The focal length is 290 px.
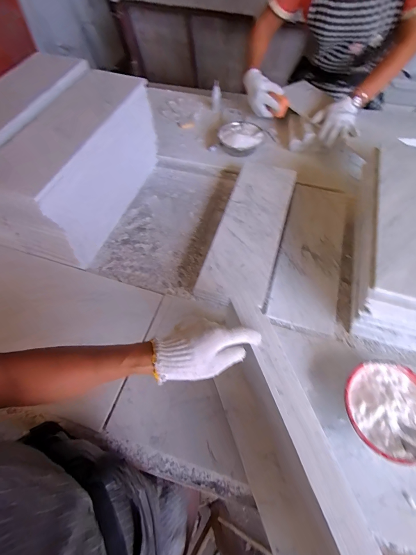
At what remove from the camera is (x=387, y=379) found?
54.4 cm

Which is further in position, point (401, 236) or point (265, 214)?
point (265, 214)

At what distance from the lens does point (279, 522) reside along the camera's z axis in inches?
17.37

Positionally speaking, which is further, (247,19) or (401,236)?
(247,19)

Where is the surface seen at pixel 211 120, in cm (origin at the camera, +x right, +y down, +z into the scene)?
(1.3, -59.8, 108.4)

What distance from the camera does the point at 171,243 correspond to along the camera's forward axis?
77.4 cm

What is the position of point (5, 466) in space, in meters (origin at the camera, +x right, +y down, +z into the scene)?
(-0.166, 0.155, 0.234)

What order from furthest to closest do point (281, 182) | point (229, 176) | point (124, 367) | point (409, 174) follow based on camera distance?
point (229, 176), point (281, 182), point (409, 174), point (124, 367)

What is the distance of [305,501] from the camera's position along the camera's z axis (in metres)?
0.44

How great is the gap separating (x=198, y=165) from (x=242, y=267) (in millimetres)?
489

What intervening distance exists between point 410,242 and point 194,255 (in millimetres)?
478

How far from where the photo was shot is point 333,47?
3.164 ft

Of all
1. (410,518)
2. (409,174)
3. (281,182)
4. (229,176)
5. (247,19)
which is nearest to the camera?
(410,518)

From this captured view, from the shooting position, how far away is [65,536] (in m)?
0.25

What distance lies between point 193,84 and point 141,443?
8.123 feet

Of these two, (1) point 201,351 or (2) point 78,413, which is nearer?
(1) point 201,351

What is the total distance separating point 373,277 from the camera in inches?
20.98

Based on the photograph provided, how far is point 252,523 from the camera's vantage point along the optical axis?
105.0 centimetres

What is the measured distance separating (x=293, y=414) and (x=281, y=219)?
51.8 cm

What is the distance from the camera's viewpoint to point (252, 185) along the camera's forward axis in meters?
0.81

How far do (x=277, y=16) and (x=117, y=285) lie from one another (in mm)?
1057

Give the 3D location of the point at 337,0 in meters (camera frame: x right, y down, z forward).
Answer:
(0.390, -0.837, 0.862)

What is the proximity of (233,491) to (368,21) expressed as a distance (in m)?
1.28
